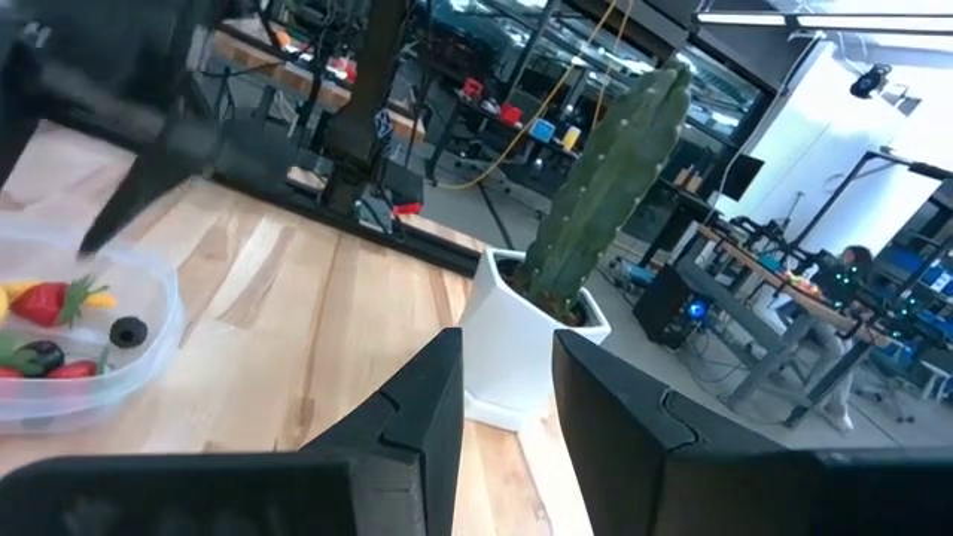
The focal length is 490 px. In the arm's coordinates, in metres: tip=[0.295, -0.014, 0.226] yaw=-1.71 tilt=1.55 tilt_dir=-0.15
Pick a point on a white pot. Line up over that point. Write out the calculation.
White pot: at (508, 328)
Going straight down, the gripper lands: below the picture
Gap right in the picture ≈ 0.086 m
Gap up in the picture ≈ 0.292 m
Picture right, in the arm's axes = (cos(yaw), sin(yaw)) = (cos(-1.71), sin(-1.71)) = (-0.139, -0.990)
Picture up, in the arm's axes = (-sin(yaw), cos(yaw)) = (0.990, -0.139)
Move = gap right · picture right + gap up · picture up = 0.086 · (-0.139, -0.990) + 0.292 · (0.990, -0.139) = (0.277, -0.126) m
New position = tip + move = (0.295, -0.014) + (0.277, -0.126) = (0.572, -0.140) m
Distance to move = √(0.277² + (-0.126)²) = 0.304 m
Already lined up (within 0.02 m)? 0.304 ≥ 0.02, so no
